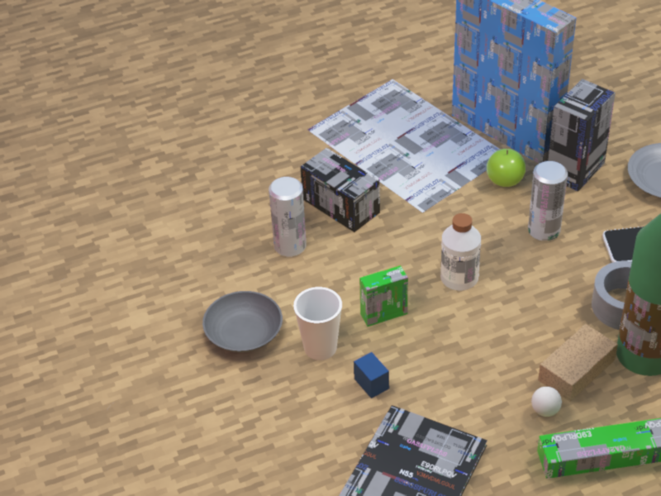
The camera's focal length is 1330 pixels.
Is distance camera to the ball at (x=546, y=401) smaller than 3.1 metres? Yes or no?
Yes

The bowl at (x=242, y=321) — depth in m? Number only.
2.06

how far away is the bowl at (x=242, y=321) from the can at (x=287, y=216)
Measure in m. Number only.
0.18

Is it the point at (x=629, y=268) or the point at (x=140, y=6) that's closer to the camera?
point at (x=629, y=268)

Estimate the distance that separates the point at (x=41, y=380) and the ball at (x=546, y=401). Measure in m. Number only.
0.75

